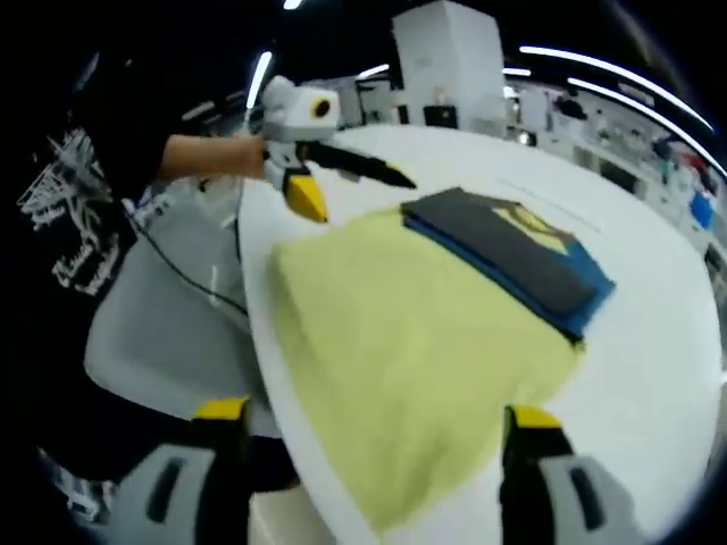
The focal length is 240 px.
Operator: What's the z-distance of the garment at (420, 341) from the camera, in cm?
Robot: It's 21.2 centimetres away.
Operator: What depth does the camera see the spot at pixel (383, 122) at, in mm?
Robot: Its depth is about 4894 millimetres.
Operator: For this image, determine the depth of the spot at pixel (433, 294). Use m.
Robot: I'd estimate 0.250 metres.
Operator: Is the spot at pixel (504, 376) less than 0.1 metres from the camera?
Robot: no
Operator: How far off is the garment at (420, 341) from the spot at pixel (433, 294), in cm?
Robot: My estimate is 6.0 centimetres.
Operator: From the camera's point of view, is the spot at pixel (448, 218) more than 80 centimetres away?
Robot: no
